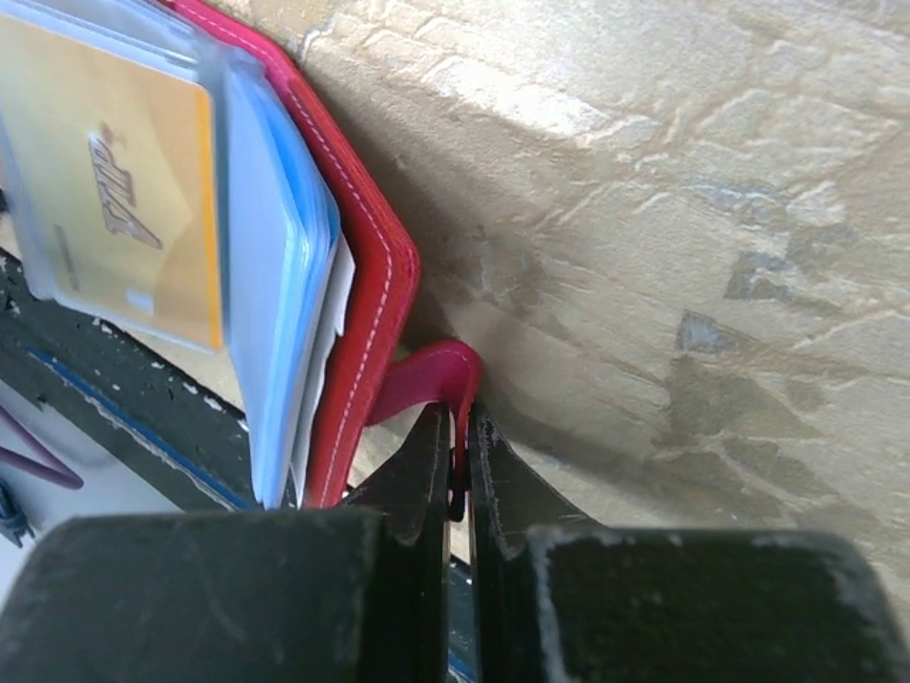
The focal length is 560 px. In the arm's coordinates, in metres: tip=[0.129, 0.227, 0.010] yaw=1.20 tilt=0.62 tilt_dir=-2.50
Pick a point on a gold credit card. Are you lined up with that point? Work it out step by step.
Gold credit card: pixel (108, 134)
Spot straight below the gripper: (464, 413)
Gap right in the picture: about -0.079 m
Gap up in the picture: about 0.069 m
Picture right, in the arm's axes = (cos(yaw), sin(yaw)) = (cos(1.20), sin(1.20)) = (0.362, 0.932)
Picture up, in the arm's axes = (-sin(yaw), cos(yaw)) = (-0.932, 0.362)
Move = gap right * picture right + gap up * picture up = -0.079 * (0.362, 0.932) + 0.069 * (-0.932, 0.362) = (-0.093, -0.049) m
New position = tip + move = (0.129, 0.227) + (-0.093, -0.049) = (0.036, 0.178) m
Distance to move = sqrt((-0.093)^2 + (-0.049)^2) = 0.105 m
Lined up (within 0.02 m)? 0.105 >= 0.02, so no
